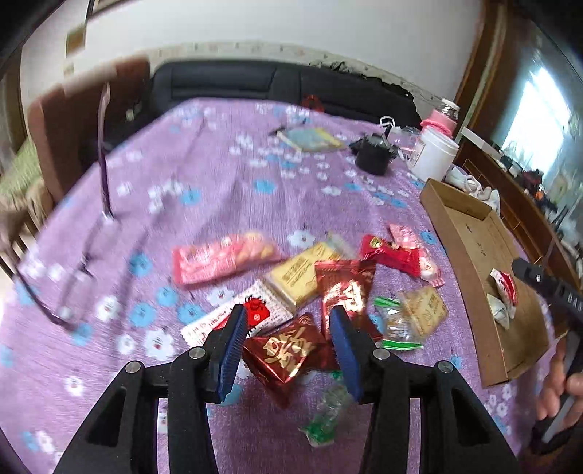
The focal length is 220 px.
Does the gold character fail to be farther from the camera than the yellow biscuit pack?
yes
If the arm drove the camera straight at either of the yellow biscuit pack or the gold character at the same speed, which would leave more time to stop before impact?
the yellow biscuit pack
